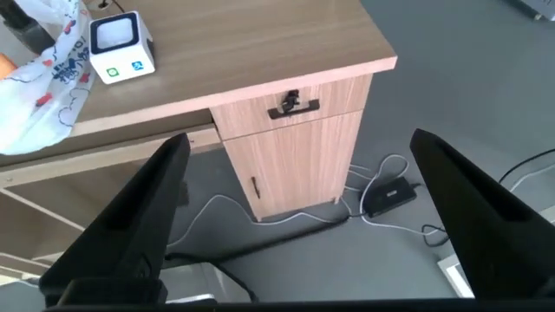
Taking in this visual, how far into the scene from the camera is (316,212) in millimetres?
1113

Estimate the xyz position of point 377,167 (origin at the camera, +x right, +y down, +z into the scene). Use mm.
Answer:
(449, 56, 1213)

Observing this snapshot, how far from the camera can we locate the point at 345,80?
20.84 inches

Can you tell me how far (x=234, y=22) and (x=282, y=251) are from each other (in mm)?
796

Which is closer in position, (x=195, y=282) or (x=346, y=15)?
(x=346, y=15)

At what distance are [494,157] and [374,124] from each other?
0.532m

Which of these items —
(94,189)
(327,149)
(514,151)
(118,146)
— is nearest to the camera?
(118,146)

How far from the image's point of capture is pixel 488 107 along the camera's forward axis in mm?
1366

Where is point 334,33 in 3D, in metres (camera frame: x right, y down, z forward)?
(0.117, -0.237, 0.544)

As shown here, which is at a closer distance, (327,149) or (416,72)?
(327,149)

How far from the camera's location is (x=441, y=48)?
161.1 centimetres

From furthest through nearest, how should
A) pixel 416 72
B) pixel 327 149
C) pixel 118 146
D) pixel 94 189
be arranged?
pixel 416 72
pixel 94 189
pixel 327 149
pixel 118 146

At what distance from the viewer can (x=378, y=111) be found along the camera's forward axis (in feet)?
4.535

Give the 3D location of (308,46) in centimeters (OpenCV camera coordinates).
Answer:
(6.5, -20.7, 53.2)

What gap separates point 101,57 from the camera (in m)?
0.488

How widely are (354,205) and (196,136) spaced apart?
30.07 inches

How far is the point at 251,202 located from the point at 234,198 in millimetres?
233

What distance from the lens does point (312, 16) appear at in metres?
0.581

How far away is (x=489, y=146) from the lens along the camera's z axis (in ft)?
4.071

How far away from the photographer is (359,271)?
0.991 metres

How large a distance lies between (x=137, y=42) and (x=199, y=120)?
17.6cm

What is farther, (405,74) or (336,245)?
(405,74)

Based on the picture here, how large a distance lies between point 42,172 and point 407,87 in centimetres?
152.5
